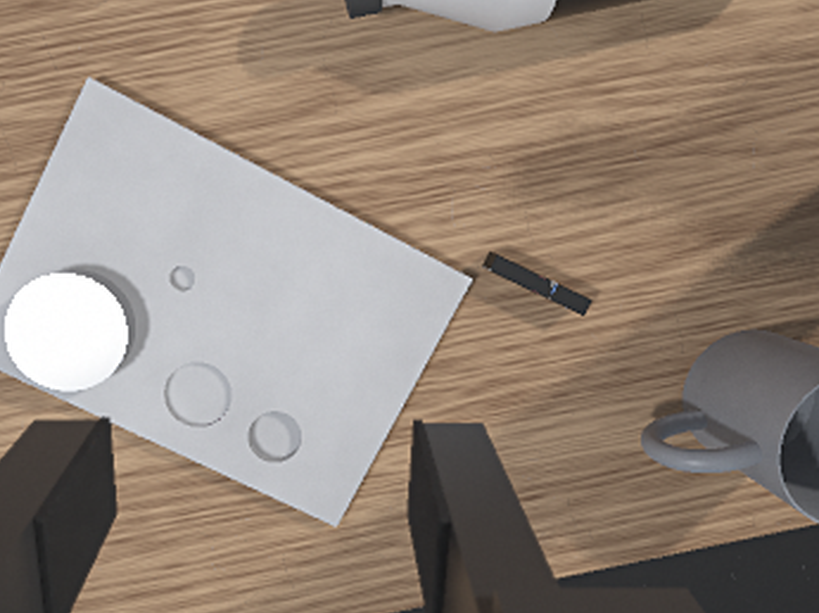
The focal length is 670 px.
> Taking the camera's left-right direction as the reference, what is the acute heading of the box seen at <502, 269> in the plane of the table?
26 degrees
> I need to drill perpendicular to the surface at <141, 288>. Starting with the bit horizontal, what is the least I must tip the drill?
89 degrees
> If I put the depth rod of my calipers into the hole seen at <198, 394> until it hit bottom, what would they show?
0.003 metres
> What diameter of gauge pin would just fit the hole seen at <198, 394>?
0.033 metres
